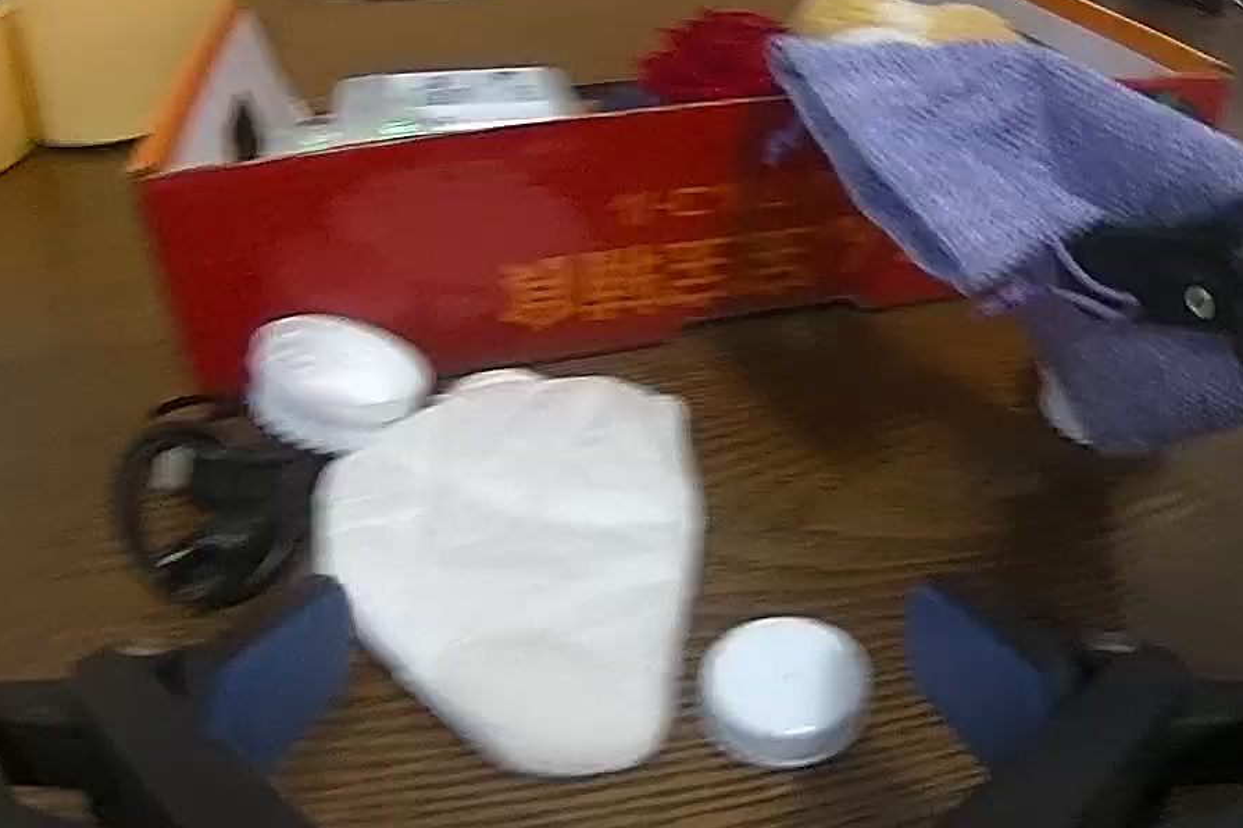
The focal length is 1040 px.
**Question:** Which vertical edge of the frame is the closest one to the pouch, left or right?
**Answer:** Right

**Question:** If you could just squeeze the white fabric bag @ x=521, y=574 through an opening, would the white round container @ x=334, y=379 make it through that same opening?
**Answer:** Yes

**Question:** Measuring x from the photo's centre, increasing to the left, is the pouch's horizontal error negative or positive?
**Answer:** Negative

